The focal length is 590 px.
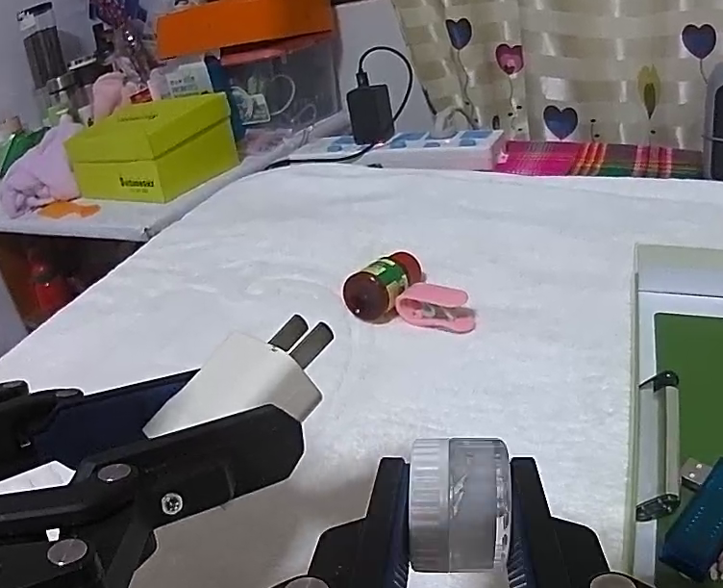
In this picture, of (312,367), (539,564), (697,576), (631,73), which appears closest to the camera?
(539,564)

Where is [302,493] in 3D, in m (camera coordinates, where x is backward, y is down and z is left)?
(-0.265, 0.092, 0.029)

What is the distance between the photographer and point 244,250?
1.647ft

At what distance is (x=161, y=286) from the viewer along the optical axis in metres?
0.485

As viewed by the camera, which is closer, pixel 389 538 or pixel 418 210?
pixel 389 538

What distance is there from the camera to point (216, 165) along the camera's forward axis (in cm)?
79.6

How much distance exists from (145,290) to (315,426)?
0.258 metres

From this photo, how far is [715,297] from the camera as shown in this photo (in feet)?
1.038

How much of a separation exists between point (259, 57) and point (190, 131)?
192 mm

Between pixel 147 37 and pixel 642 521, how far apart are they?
1154 millimetres

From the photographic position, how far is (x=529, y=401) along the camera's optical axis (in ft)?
0.941

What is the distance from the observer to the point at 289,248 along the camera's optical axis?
0.489 meters

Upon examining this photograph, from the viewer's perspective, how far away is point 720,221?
39.7 cm

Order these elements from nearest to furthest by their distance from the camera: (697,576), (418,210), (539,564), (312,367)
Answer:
(539,564), (697,576), (312,367), (418,210)

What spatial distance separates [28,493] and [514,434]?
0.740 ft

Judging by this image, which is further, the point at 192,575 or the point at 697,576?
the point at 192,575

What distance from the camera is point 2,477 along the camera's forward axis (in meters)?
0.134

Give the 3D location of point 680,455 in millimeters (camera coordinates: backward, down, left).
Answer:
(-227, 72, -140)

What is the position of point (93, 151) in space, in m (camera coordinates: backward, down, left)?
(-0.806, -0.213, 0.406)

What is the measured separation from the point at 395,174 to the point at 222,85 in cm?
44.2

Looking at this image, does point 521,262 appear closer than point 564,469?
No

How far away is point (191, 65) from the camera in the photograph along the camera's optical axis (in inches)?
34.79

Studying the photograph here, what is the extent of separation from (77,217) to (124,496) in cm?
80.7
